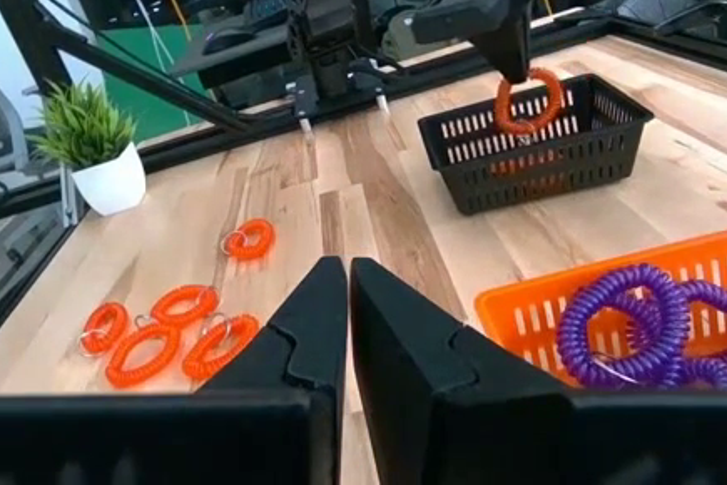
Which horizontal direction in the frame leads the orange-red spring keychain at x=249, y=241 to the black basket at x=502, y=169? right
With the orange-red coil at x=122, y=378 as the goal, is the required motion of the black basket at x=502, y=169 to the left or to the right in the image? left
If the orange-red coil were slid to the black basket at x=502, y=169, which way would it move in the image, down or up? up
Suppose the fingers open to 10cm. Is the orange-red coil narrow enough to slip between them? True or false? true
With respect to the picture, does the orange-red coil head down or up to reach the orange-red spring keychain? up
